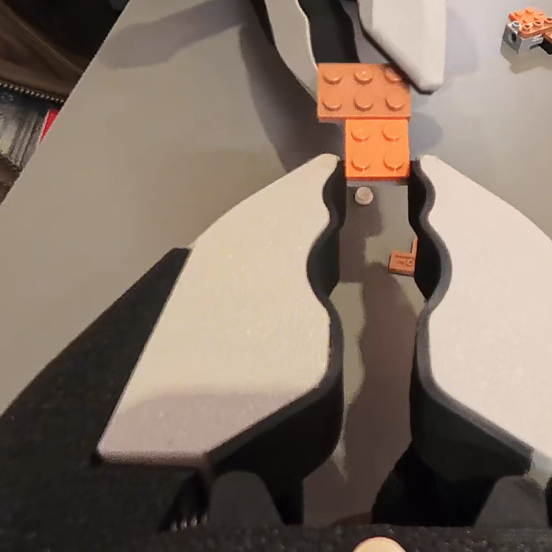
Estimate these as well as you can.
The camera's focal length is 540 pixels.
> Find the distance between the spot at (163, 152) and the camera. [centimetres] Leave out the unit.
25.6
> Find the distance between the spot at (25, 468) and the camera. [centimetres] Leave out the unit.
7.2
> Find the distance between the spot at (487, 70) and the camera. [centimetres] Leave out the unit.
26.5
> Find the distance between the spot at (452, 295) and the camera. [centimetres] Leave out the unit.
8.4
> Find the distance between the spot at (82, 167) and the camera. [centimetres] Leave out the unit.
25.6
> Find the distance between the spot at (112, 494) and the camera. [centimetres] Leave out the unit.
6.8
